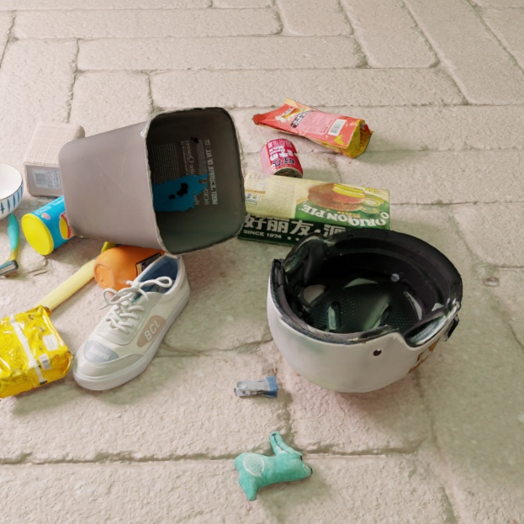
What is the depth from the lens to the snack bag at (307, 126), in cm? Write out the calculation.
Opposite edges: (254, 115), (364, 151)
Physical span across the view ≈ 22.2 cm
Span in the image = sqrt((364 - 254)^2 + (151 - 115)^2) = 116 px
Focal length ≈ 770 px
Distance = focal length * physical span / span in the image = 770 * 22.2 / 116 = 147.4 cm
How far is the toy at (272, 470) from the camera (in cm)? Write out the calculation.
Opposite edges: (239, 485), (300, 451)
Physical span across the view ≈ 8.2 cm
Span in the image = sqrt((300 - 239)^2 + (485 - 451)^2) = 70 px
Distance = focal length * physical span / span in the image = 770 * 8.2 / 70 = 90.2 cm
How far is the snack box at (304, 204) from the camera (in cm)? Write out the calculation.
Opposite edges: (245, 205), (390, 223)
Physical span across the view ≈ 23.7 cm
Span in the image = sqrt((390 - 245)^2 + (223 - 205)^2) = 146 px
Distance = focal length * physical span / span in the image = 770 * 23.7 / 146 = 125.0 cm
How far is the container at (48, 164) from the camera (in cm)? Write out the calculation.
Opposite edges: (63, 123), (35, 196)
Physical span across the view ≈ 13.7 cm
Span in the image = sqrt((63 - 35)^2 + (196 - 123)^2) = 78 px
Distance = focal length * physical span / span in the image = 770 * 13.7 / 78 = 135.2 cm
